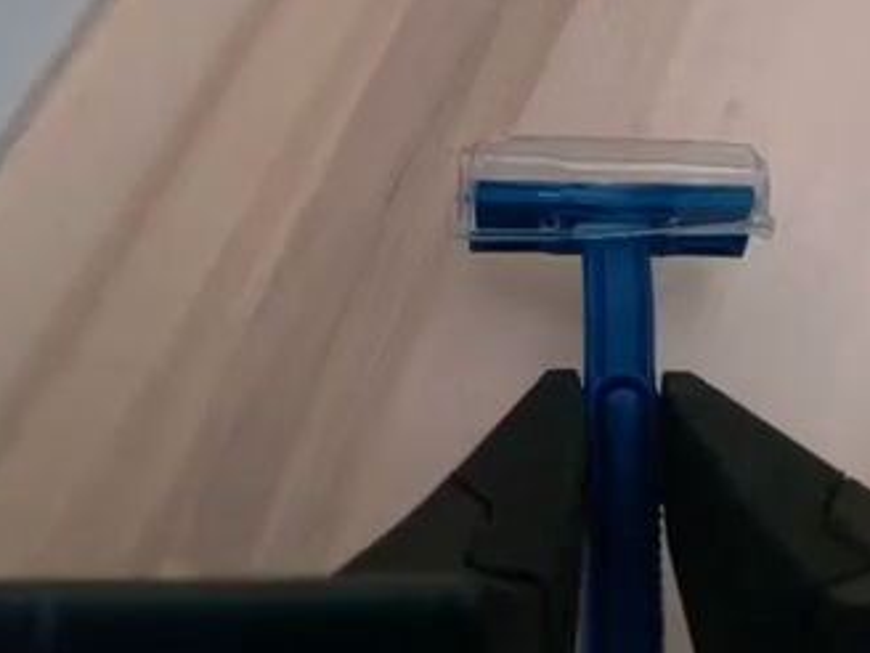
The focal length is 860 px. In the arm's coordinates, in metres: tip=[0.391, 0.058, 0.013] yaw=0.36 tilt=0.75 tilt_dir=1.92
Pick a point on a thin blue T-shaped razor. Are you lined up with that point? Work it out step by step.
Thin blue T-shaped razor: at (619, 203)
Where the gripper would land if lowered straight down: (624, 417)
Gap right in the image ≈ -0.001 m
Gap up in the image ≈ 0.026 m
Image right, in the arm's axes = (cos(yaw), sin(yaw)) = (cos(0.36), sin(0.36)) = (0.936, 0.352)
Image up, in the arm's axes = (-sin(yaw), cos(yaw)) = (-0.352, 0.936)
Move = gap right × image right + gap up × image up = -0.001 × (0.936, 0.352) + 0.026 × (-0.352, 0.936) = (-0.010, 0.024) m
Goal = tip + move = (0.391, 0.058) + (-0.010, 0.024) = (0.381, 0.082) m
Distance to move = √((-0.010)² + 0.024²) = 0.026 m
Lined up (within 0.02 m)? 0.026 ≥ 0.02, so no
